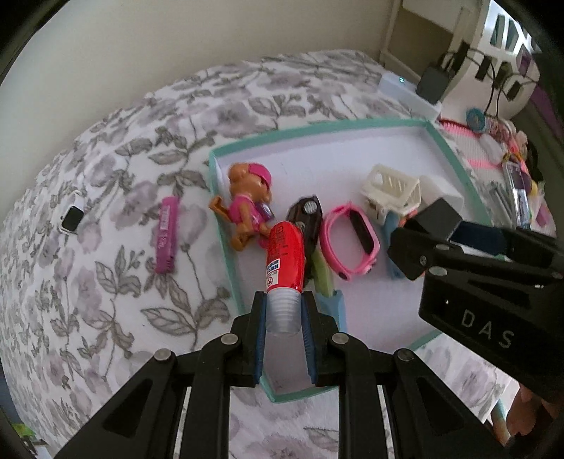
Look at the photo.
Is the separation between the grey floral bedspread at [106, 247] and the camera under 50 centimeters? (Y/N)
Y

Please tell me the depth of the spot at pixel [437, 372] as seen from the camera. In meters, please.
It's roughly 0.148 meters from the lens.

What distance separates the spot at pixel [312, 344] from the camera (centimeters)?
The spot at pixel [312, 344] sits about 8.0 centimeters away.

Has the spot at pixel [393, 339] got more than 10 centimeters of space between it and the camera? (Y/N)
Y

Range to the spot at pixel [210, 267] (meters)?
0.191 meters, roughly.

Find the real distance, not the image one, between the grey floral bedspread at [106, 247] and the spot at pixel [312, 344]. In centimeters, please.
It's about 25.6 centimeters.

